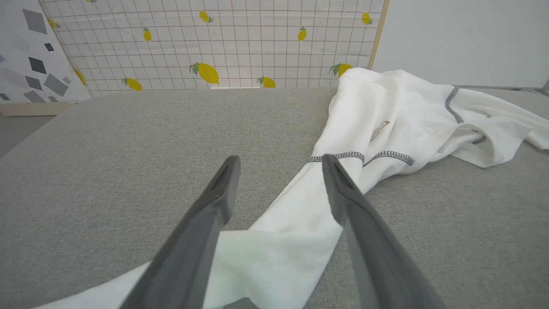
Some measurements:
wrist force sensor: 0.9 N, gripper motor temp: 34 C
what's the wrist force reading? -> The wrist force sensor reads 0.9 N.
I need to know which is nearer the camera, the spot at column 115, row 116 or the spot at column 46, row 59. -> The spot at column 115, row 116
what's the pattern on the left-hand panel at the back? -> It has scattered tilted squares in shades of grey on a white background.
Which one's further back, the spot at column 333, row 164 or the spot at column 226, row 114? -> The spot at column 226, row 114
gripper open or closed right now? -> The gripper is open, with a clear gap between its two fingers.
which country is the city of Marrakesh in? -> Marrakesh is in Morocco.
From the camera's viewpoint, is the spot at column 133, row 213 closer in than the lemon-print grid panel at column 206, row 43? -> Yes
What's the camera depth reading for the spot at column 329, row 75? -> 90.2 centimetres
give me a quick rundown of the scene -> A long piece of white fabric with dark stitched lines lies loosely across a grey surface, with part of it near the gripper's two dark fingers. Behind it are upright panels, including one with a grid and yellow lemons, one with grey squares and a plain white one.
